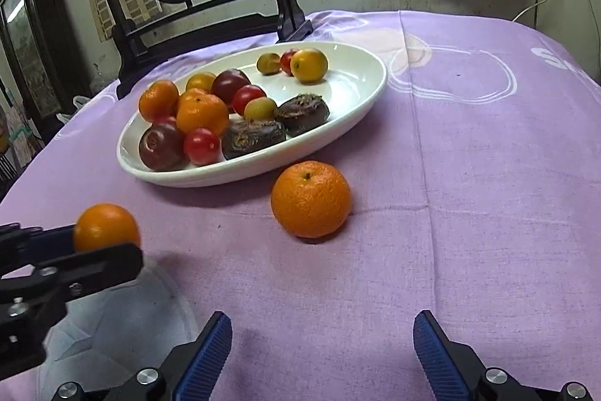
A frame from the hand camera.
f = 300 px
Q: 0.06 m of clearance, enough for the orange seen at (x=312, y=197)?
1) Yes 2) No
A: 1
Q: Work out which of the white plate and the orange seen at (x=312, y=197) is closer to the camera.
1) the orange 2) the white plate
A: 1
